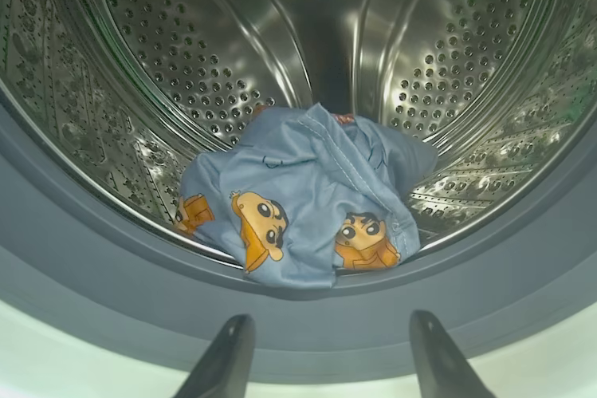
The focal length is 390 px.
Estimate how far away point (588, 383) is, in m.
0.20
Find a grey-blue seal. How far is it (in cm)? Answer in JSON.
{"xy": [589, 215], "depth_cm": 15.7}
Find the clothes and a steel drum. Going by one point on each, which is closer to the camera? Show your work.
Clothes: pixel (304, 203), depth ~ 21.9 cm
Steel drum: pixel (470, 72), depth ~ 39.6 cm
Compare the depths: 21.9 < 39.6
Answer: clothes
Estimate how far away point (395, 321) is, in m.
0.19
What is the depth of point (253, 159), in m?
0.23
